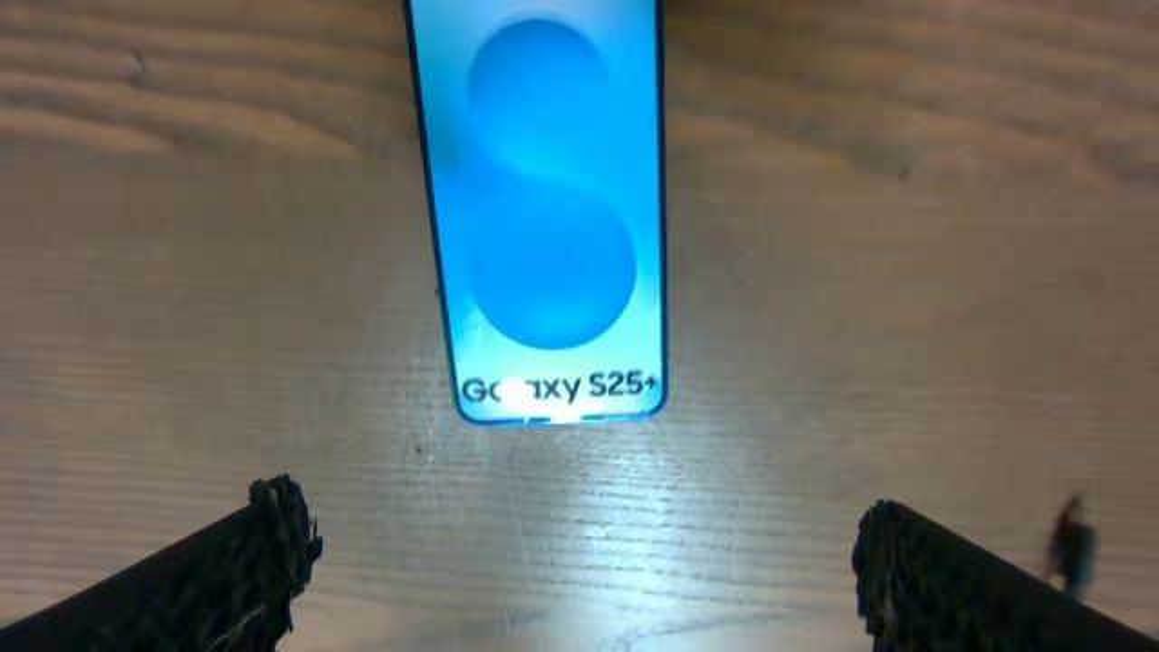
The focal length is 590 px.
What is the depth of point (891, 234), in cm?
20.1
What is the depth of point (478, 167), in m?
0.184
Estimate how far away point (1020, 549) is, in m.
0.240
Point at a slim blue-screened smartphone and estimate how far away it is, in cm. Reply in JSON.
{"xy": [536, 69], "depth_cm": 17.6}
